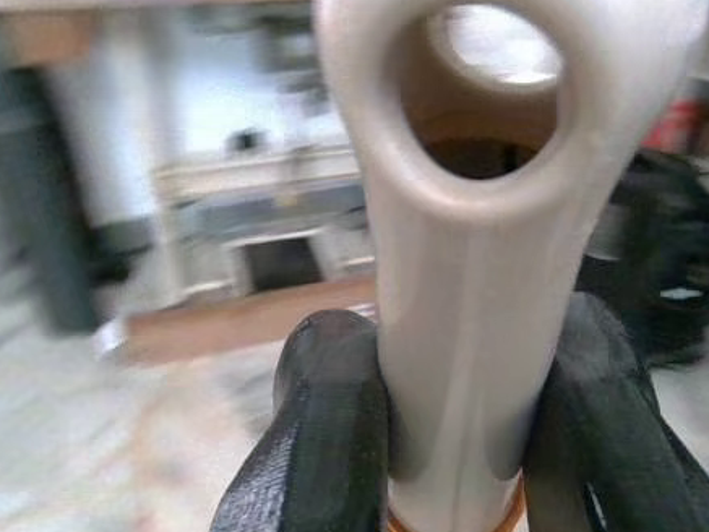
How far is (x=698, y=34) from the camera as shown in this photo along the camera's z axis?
0.200ft

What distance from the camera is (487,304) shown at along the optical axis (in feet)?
0.214

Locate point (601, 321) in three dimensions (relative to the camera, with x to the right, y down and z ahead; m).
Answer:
(0.032, 0.007, 0.084)

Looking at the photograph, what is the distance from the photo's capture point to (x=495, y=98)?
65 millimetres

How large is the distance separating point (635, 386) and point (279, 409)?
4.1cm

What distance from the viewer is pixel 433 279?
0.066 metres

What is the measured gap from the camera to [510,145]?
6.6 cm

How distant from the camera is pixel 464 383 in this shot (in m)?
0.073

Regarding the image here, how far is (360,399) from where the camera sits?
7.7 centimetres

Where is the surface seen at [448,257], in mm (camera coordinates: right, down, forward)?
(9, -1, 63)

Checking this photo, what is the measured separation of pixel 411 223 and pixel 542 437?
0.033m

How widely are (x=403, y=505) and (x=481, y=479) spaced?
1.4 cm

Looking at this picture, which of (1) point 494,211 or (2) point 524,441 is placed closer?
(1) point 494,211

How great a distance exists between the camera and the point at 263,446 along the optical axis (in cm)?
7.4

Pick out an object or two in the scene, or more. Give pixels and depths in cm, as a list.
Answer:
- cream broom handle (474, 245): 6.1 cm

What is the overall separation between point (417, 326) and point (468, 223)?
0.050 ft

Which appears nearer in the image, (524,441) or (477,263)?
(477,263)
